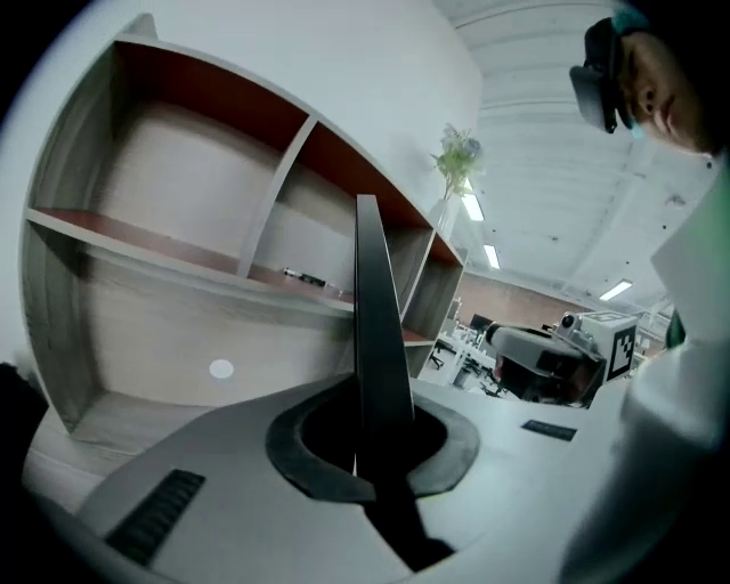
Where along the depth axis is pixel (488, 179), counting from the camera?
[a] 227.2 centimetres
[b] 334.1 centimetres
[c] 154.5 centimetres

[a] 227.2 centimetres

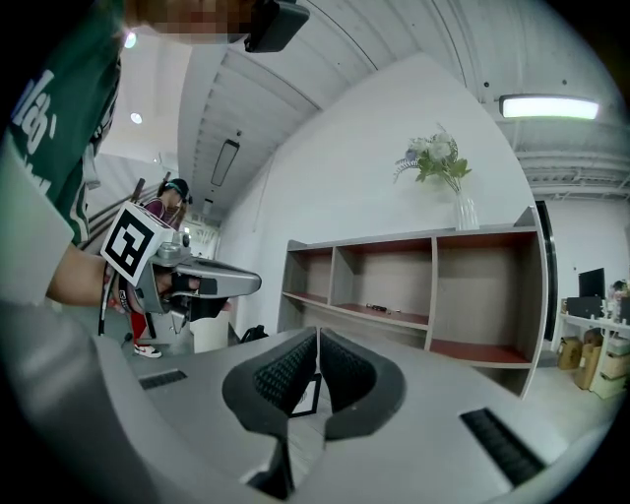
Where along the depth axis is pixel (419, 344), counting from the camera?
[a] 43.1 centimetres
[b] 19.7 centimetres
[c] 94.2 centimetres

[a] 43.1 centimetres

